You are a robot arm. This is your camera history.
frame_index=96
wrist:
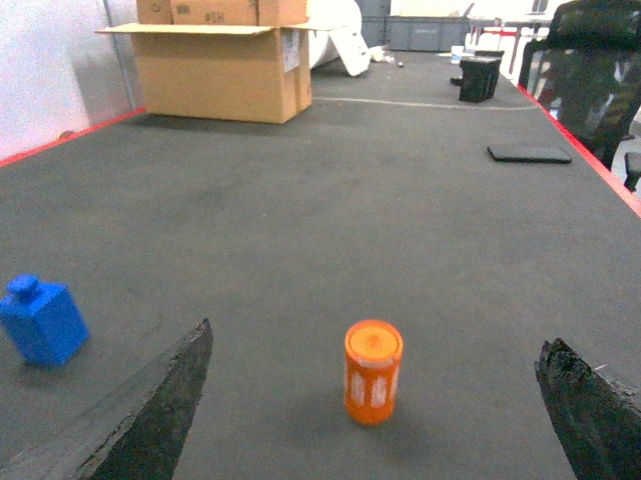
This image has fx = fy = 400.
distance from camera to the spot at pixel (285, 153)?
approximately 94.7 centimeters
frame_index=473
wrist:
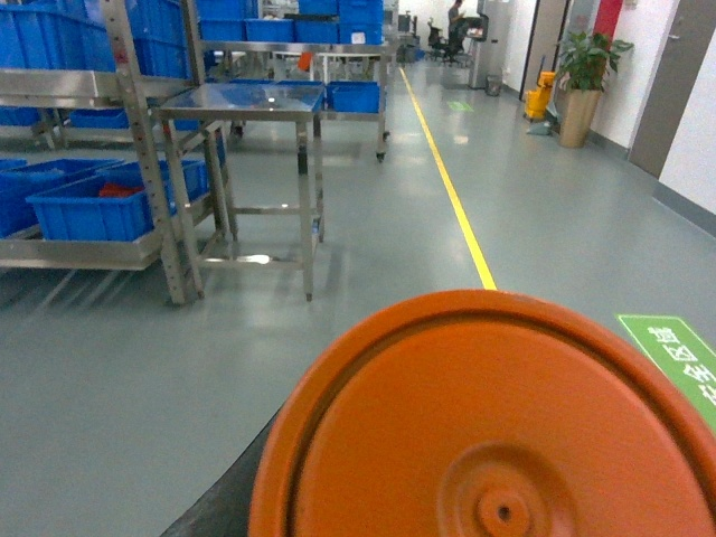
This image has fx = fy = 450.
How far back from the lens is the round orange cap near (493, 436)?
approximately 7.5 centimeters
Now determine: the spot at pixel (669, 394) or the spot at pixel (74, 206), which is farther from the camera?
the spot at pixel (74, 206)
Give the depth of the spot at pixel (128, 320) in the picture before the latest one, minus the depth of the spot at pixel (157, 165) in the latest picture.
-109.2 centimeters
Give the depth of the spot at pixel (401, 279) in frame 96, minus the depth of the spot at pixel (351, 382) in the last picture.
44.5 centimeters
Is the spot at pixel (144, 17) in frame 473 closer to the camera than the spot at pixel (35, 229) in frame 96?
nope
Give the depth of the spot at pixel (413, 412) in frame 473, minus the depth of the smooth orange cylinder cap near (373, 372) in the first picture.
-22.7 centimeters
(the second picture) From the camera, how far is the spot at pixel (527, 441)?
approximately 7.4 centimeters
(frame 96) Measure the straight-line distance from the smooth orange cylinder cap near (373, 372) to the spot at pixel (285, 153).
approximately 73.0 centimeters
